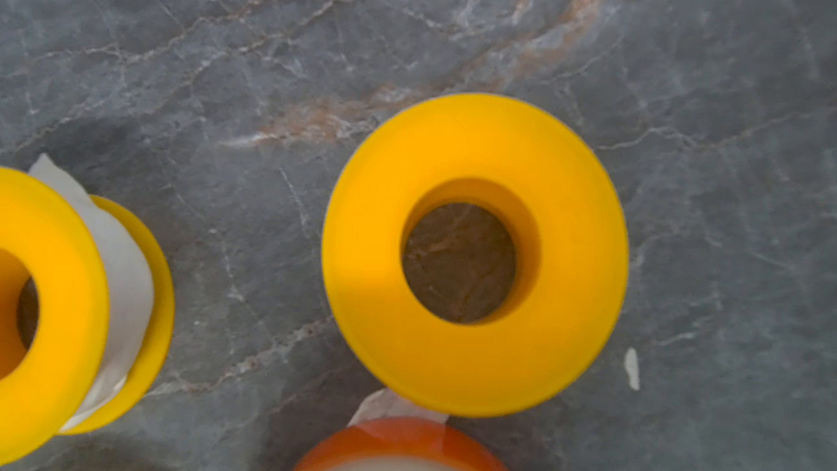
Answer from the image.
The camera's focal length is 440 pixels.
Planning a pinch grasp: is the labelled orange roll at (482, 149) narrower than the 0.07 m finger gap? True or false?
True.
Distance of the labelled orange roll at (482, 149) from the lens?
86 mm.
